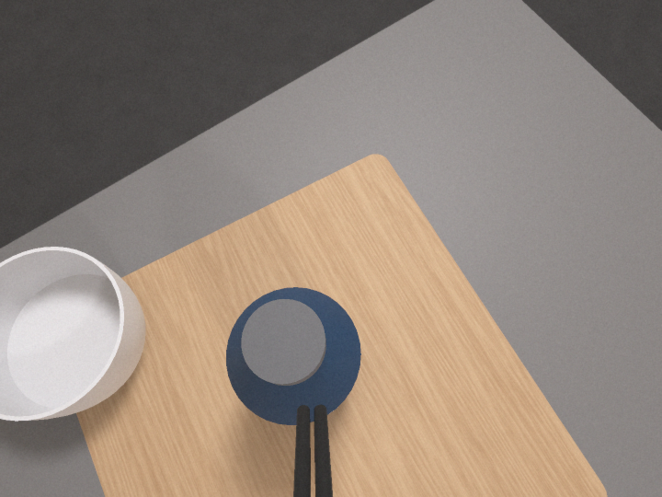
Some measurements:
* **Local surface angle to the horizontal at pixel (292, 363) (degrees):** 0°
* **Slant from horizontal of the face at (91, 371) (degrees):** 0°
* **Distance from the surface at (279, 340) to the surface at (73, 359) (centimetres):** 19.8 cm
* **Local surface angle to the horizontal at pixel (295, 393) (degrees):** 58°
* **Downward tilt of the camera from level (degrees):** 71°
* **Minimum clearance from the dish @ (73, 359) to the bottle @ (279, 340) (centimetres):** 7.2 cm
